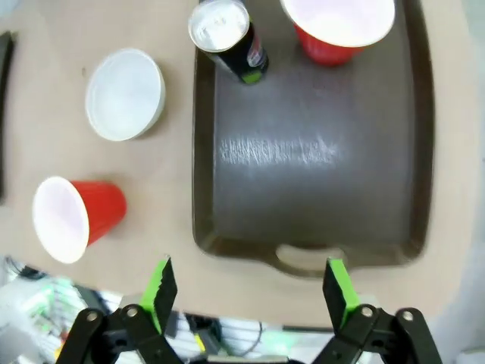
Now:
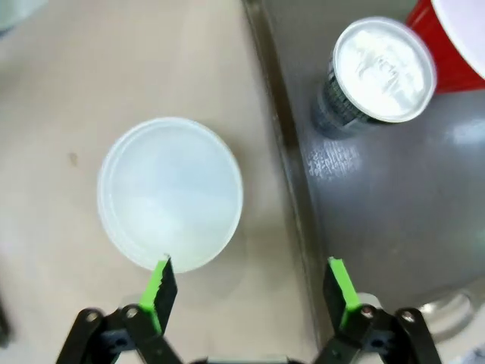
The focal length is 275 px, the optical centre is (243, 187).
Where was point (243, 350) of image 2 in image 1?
[148, 228]
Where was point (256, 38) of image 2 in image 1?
hidden
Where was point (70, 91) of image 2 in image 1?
[93, 28]
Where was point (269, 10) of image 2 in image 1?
out of view
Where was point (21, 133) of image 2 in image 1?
[55, 49]
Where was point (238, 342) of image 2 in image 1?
[146, 219]
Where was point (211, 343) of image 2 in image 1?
[129, 216]
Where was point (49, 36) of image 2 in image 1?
out of view
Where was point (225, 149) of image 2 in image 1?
[159, 72]
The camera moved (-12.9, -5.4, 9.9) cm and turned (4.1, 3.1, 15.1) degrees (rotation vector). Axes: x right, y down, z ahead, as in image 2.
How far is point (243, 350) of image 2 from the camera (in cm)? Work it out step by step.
Same point in image 1: (148, 228)
Lens distortion: too large to triangulate
Depth: about 25.3 cm
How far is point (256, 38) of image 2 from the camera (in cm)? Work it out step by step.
Same point in image 1: hidden, so can't triangulate
Depth: about 22.7 cm
